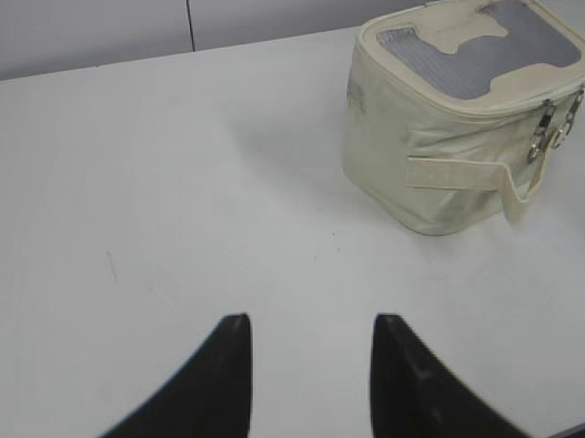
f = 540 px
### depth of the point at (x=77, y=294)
approx. 432 mm

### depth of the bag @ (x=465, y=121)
approx. 378 mm

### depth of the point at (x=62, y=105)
approx. 593 mm

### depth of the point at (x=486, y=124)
approx. 384 mm

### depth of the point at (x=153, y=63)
approx. 650 mm

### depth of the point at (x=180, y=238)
approx. 468 mm

